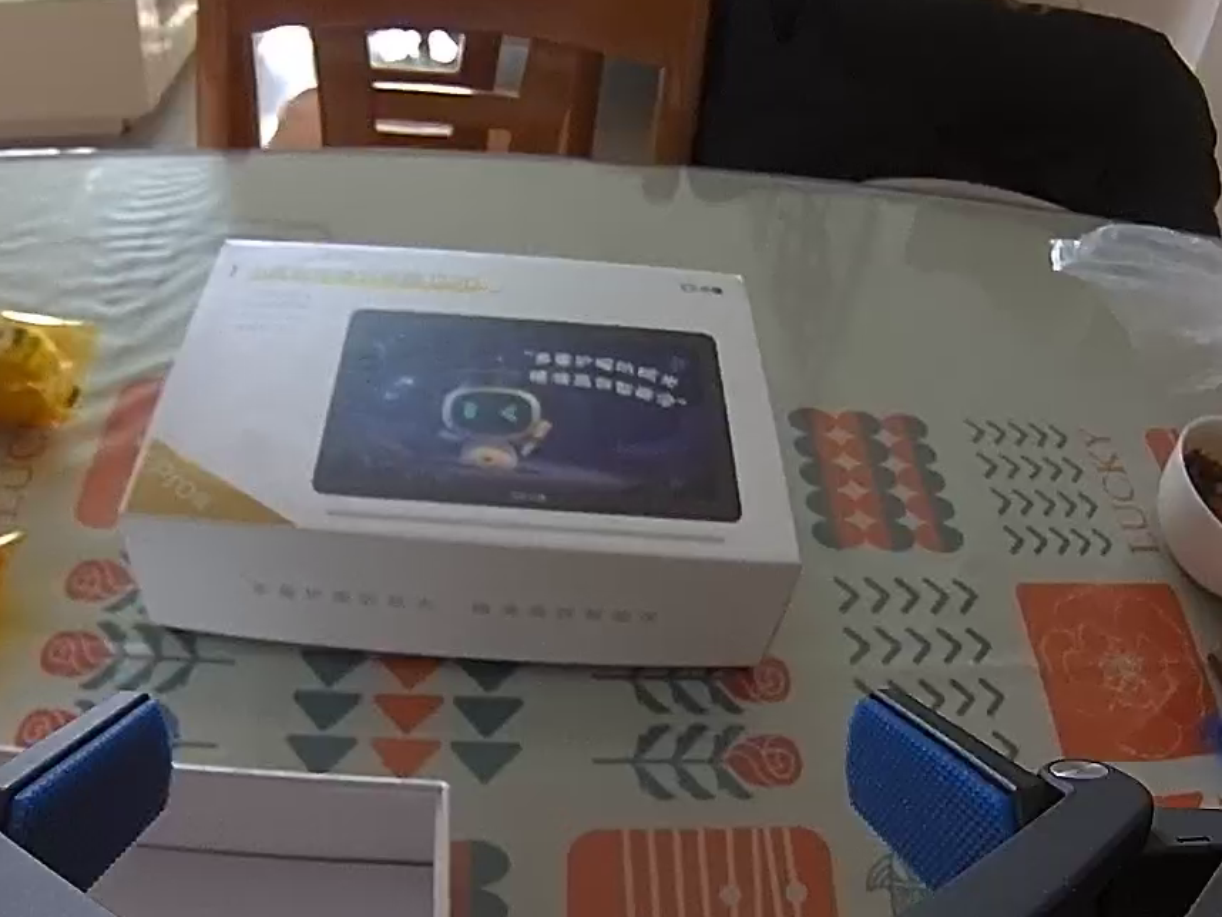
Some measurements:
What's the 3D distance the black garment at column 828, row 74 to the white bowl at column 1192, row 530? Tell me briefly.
Approximately 17.6 in.

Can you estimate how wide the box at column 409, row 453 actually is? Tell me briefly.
roughly 9.6 in

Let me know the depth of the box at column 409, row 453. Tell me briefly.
Around 15.7 in.

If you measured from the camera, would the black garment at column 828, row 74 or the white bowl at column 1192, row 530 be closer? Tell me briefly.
It looks like the white bowl is nearer.

